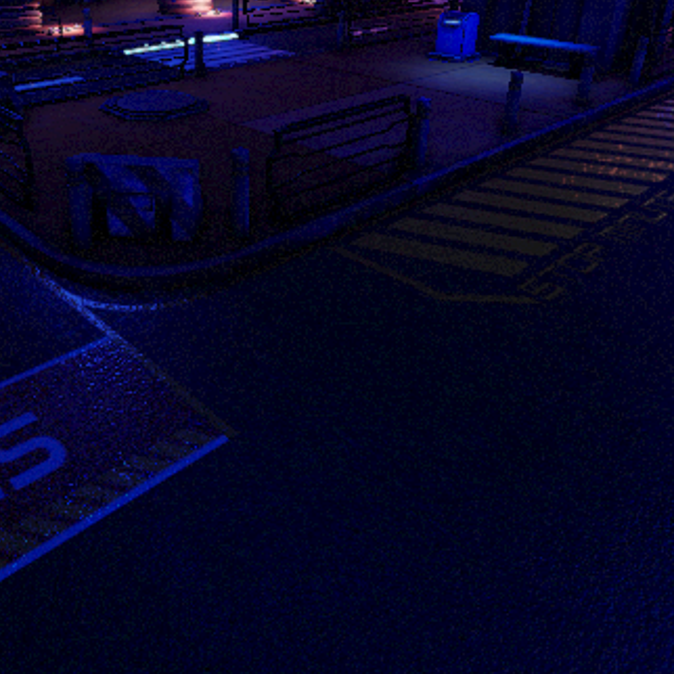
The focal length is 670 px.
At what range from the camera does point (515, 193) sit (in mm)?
10056

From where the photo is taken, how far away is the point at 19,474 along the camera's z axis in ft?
16.1

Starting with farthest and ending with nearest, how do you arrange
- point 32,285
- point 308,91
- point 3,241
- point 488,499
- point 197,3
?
point 197,3 > point 308,91 > point 3,241 > point 32,285 > point 488,499

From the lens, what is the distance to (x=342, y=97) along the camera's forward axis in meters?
13.6

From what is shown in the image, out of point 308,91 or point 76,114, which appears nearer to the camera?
point 76,114

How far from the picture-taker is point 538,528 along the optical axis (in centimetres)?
503

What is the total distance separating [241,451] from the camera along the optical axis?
5.32 metres

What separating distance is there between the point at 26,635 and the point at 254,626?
130 cm

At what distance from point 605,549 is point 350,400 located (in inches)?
80.1

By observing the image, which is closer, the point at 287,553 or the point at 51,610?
the point at 51,610

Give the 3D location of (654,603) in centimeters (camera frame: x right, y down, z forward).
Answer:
(182, 150, 467)

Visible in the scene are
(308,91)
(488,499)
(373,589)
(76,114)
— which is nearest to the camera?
(373,589)

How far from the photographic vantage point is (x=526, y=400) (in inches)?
241

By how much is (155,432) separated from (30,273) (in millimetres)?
3085

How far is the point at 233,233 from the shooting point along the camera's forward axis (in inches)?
308

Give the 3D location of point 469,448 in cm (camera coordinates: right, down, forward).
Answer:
(97, 79, 558)

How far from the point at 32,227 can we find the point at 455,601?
6.16 meters

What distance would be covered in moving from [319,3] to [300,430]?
21.8m

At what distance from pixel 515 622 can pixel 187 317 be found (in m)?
3.85

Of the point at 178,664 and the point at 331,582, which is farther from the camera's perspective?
the point at 331,582

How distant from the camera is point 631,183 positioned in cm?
1067

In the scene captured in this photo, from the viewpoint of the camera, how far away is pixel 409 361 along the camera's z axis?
6.45m

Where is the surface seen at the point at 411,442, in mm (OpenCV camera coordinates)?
(529, 759, 5576)
